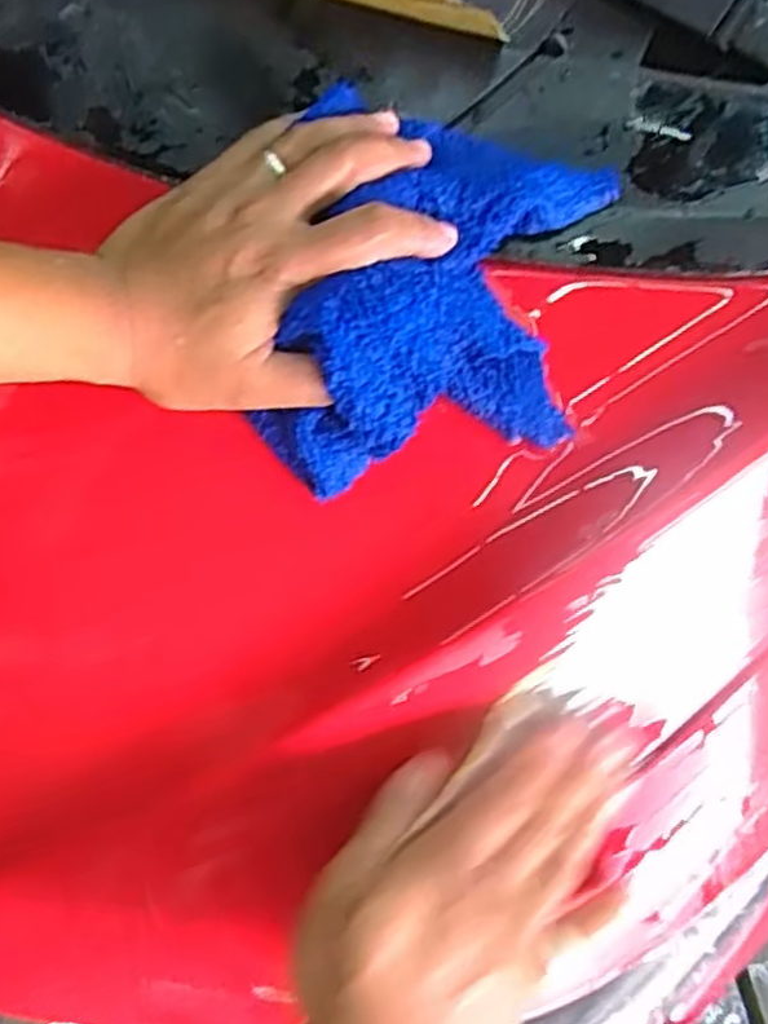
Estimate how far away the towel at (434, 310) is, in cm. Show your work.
Endpoints: (424, 122), (322, 501)
Real span ~ 18.3 cm
Span in pixels = sqrt((424 - 322)**2 + (501 - 122)**2) = 392 px
Focal length ~ 840 px
Depth = focal length * real span / span in pixels = 840 * 18.3 / 392 = 39.2 cm
